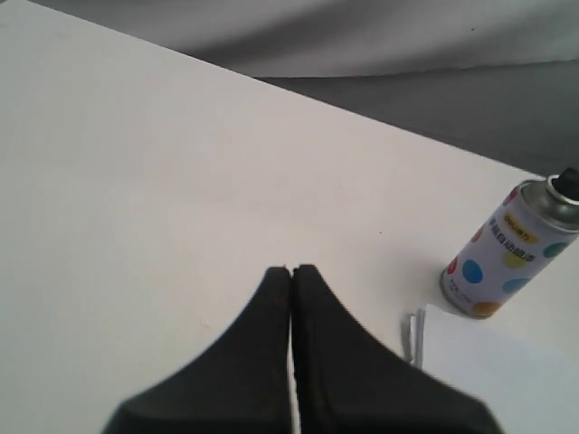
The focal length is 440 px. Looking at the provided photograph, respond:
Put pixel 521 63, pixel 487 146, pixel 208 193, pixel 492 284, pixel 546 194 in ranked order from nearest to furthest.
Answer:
pixel 546 194, pixel 492 284, pixel 208 193, pixel 521 63, pixel 487 146

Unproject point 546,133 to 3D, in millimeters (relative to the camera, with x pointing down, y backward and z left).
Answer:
(-124, -881, -507)

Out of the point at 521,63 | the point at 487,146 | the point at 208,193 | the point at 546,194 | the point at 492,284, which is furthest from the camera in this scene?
the point at 487,146

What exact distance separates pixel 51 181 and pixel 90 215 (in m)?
0.057

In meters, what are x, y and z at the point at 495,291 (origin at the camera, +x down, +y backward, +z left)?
(0.085, -0.401, -0.185)

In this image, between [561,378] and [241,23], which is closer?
[561,378]

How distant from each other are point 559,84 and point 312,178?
0.577 m

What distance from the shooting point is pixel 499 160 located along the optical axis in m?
0.940

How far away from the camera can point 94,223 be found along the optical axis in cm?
40.0

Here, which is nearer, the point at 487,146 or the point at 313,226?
the point at 313,226

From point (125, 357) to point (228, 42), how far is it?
0.664 meters

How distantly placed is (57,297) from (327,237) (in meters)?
0.247

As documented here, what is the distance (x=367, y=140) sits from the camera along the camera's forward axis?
595 millimetres

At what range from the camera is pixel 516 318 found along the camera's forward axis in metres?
0.444

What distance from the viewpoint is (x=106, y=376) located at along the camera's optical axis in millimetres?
315

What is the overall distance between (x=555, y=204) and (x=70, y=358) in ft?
1.235

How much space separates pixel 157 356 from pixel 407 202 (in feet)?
1.072

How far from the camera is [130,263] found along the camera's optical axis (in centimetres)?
38.1

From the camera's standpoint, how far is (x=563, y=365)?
41.3cm

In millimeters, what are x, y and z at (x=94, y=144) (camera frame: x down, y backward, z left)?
(-55, -468, 201)

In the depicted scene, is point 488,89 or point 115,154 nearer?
point 115,154

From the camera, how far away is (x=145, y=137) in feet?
1.622

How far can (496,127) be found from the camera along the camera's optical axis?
89.2 centimetres
